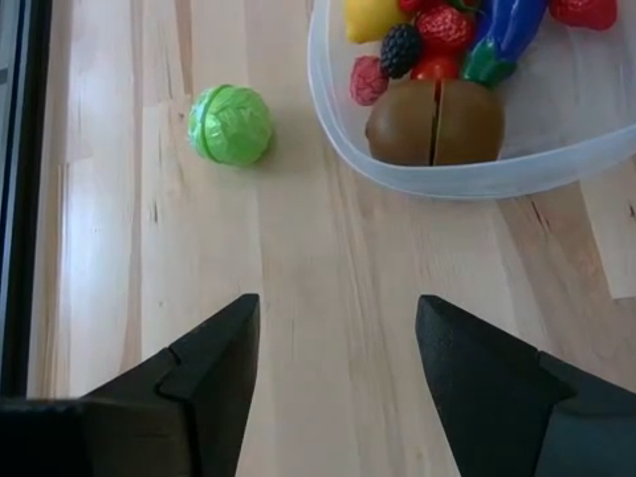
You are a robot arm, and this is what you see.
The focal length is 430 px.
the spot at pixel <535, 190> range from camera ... 8.4 inches
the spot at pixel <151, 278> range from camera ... 11.0 inches
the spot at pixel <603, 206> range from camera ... 8.5 inches
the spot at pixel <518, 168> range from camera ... 7.8 inches
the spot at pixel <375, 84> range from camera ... 9.8 inches
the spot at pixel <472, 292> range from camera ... 8.8 inches
